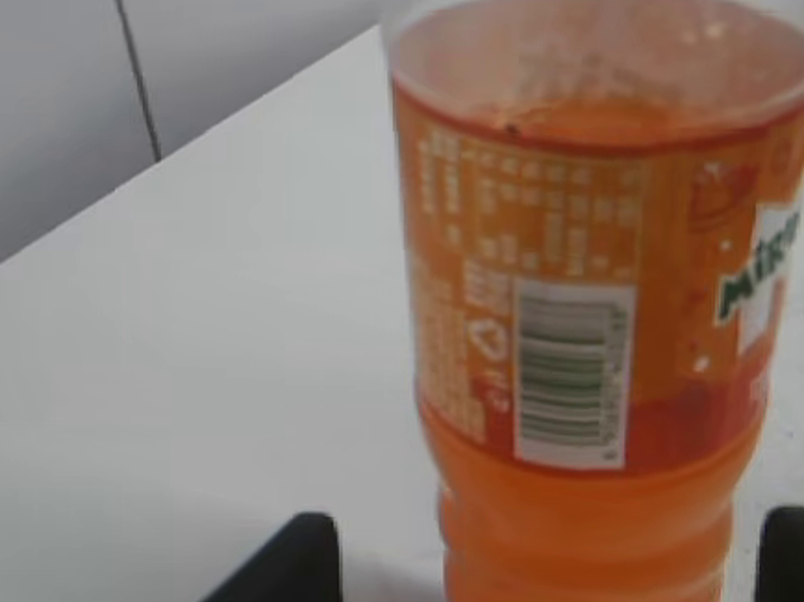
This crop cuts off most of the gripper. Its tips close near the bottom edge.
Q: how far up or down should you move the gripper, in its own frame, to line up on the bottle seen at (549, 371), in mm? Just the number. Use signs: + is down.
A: -26
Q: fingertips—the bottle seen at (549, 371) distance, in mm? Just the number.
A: 27
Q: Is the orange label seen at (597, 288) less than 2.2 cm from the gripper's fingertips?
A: no
